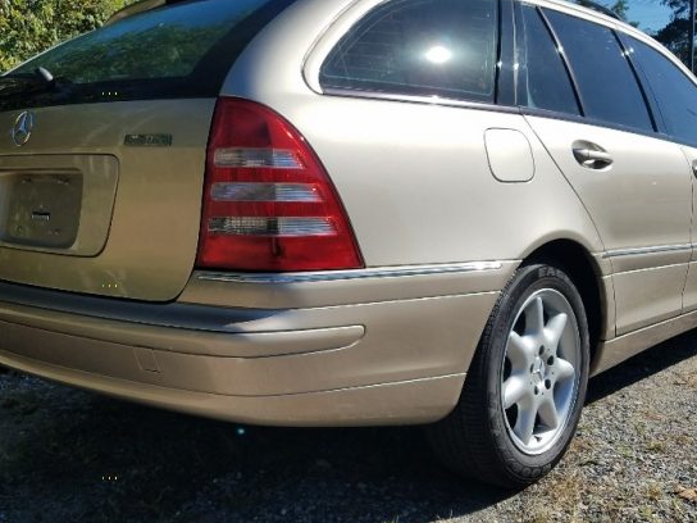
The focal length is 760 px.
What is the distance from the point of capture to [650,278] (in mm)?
3076

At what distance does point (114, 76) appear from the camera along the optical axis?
88.1 inches

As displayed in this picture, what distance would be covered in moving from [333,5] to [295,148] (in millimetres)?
547

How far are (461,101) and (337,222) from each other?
67 cm

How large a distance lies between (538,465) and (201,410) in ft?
3.79

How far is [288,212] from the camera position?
1.88 meters

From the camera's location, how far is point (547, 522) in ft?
7.56

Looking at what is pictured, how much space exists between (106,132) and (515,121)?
1.28m

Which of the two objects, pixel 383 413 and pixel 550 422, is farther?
pixel 550 422

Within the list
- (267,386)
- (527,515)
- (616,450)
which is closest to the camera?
(267,386)

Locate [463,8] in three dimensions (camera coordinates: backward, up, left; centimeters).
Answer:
(-254, 86, -39)

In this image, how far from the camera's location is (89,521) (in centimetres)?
233

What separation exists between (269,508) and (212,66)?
1345 mm

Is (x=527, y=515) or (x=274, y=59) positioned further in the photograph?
(x=527, y=515)

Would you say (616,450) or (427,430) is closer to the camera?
(427,430)

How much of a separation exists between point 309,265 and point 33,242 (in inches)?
36.0

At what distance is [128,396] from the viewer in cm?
204

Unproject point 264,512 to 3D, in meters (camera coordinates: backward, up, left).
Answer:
(-2.38, -0.76, 0.26)

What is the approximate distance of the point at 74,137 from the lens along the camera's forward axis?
214 centimetres

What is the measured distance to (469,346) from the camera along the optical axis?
2.22m

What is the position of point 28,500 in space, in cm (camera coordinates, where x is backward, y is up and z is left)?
(-247, -75, 101)

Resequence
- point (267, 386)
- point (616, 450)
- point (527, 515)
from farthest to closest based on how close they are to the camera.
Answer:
point (616, 450), point (527, 515), point (267, 386)

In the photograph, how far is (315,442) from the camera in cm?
289
